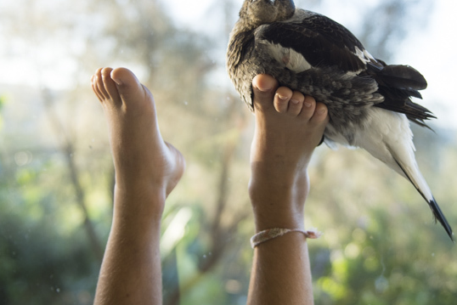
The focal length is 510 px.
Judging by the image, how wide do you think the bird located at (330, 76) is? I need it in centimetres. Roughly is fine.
I'd say 13cm.

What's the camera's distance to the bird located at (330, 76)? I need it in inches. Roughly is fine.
I'd say 19in.

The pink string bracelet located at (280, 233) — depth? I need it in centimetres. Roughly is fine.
Estimated at 53cm.

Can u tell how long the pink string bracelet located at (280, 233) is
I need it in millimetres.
Looks like 73mm.

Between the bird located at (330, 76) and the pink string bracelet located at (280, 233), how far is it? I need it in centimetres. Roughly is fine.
Somewhere around 18cm.

